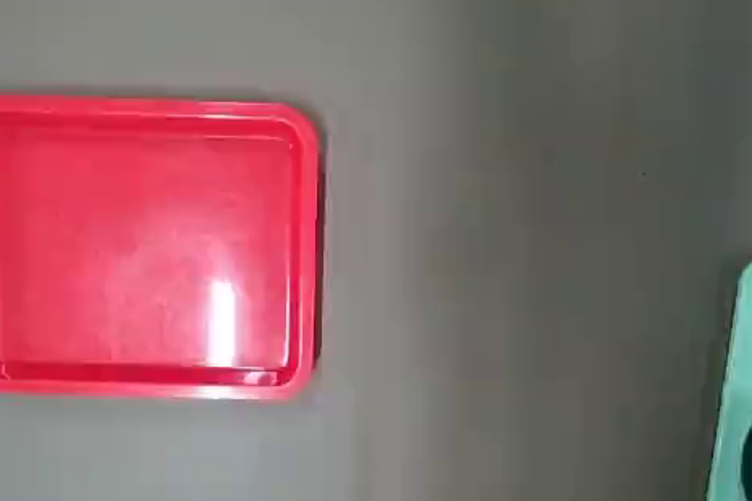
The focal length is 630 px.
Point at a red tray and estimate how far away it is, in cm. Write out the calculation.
Position in the image: (130, 238)
Opposite edges: (123, 394), (130, 101)
Apparent size = sqrt((130 - 123)^2 + (394 - 101)^2) = 293 px
Actual size ≈ 26.5 cm
Depth = focal length * actual size / apparent size = 630 * 26.5 / 293 = 57.0 cm
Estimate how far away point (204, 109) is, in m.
0.55
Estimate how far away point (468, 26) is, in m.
0.56
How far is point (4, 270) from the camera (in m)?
0.59
